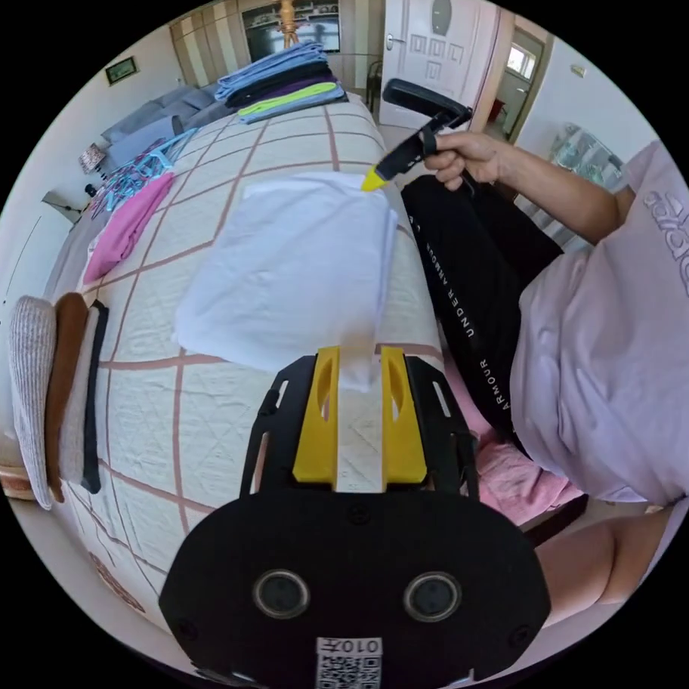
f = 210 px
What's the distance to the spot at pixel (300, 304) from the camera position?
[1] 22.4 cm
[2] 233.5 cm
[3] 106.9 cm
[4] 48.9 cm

[1]

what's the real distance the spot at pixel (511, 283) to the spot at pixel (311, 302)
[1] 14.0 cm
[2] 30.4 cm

[2]

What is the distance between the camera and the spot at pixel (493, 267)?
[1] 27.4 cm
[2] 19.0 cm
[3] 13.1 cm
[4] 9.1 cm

[1]

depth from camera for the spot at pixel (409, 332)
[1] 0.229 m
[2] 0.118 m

[1]

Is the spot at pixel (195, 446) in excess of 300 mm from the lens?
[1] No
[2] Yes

[1]

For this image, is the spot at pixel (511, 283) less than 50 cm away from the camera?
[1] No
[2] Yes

[2]

